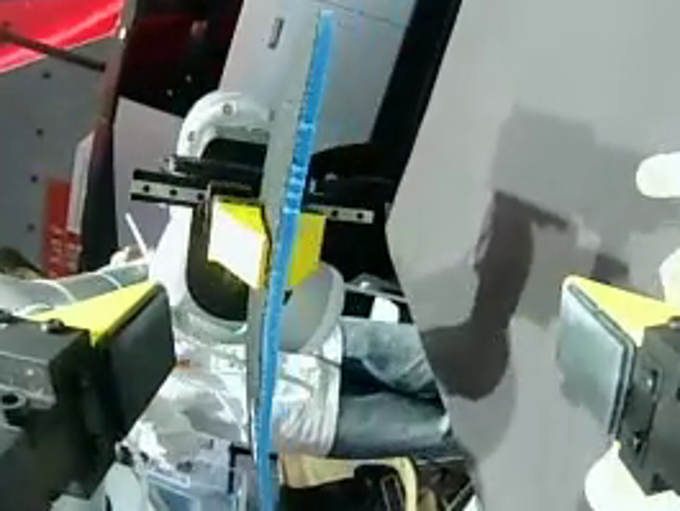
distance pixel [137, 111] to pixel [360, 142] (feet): 3.8
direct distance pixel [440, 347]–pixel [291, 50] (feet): 6.8
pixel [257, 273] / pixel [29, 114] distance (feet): 19.8
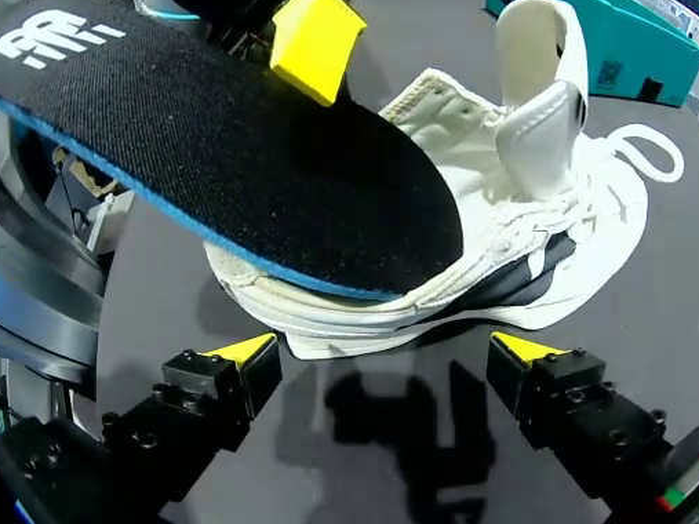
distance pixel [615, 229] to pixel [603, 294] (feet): 0.2
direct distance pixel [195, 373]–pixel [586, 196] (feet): 0.5
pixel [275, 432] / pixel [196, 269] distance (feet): 0.5
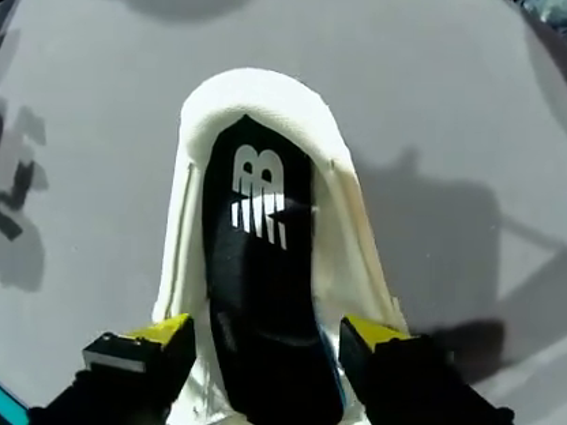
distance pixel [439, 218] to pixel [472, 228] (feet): 0.1
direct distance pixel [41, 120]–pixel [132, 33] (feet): 0.4
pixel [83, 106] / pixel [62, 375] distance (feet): 0.9
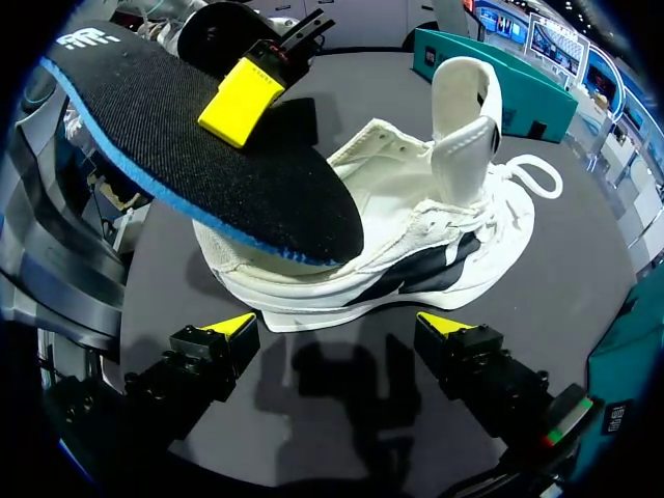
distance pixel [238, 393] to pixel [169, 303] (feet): 0.4
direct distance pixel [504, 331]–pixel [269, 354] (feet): 0.7
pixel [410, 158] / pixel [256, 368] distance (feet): 0.7
